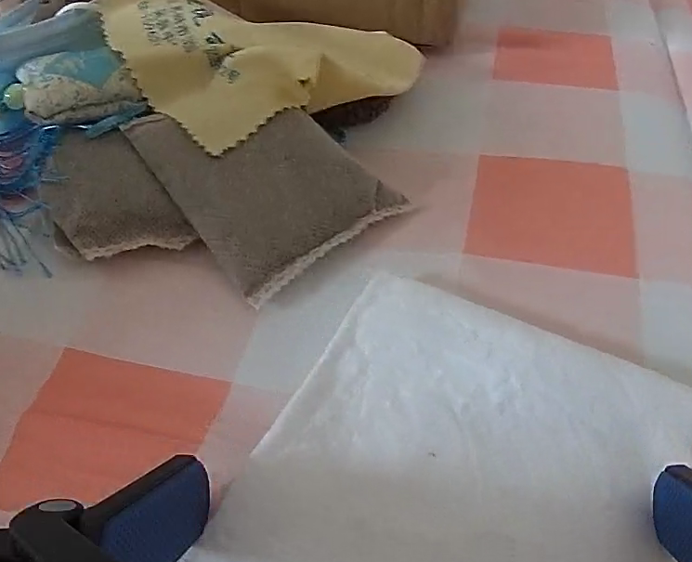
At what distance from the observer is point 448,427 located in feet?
0.546

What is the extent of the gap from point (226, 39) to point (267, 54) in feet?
0.093

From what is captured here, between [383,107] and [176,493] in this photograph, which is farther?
[383,107]

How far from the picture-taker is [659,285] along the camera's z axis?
199 millimetres

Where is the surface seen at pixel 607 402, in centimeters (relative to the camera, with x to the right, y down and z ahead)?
(6.6, 3.1, 16.7)

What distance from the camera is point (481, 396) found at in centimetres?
17.2

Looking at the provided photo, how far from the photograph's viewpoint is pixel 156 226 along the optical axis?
21.6 cm

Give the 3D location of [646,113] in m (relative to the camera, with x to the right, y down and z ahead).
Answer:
(0.123, -0.071, 0.263)

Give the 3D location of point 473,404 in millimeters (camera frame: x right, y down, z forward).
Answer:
(32, 31, 170)

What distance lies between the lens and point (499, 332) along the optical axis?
0.186 meters

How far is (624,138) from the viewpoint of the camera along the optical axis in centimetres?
25.2

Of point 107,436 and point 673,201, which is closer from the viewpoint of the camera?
point 107,436

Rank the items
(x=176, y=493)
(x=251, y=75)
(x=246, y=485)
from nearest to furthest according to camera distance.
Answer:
(x=176, y=493) < (x=246, y=485) < (x=251, y=75)

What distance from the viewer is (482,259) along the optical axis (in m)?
0.209

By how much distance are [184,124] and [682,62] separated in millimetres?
233

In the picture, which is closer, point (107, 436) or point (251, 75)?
point (107, 436)

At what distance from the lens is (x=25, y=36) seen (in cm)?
24.1

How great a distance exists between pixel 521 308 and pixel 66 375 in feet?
0.436

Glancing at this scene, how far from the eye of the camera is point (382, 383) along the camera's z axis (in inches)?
7.02

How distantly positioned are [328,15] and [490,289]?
0.160 meters

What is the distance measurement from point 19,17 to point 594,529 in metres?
0.284

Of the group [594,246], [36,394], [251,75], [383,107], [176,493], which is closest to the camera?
[176,493]

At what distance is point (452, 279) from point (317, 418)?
0.061 meters
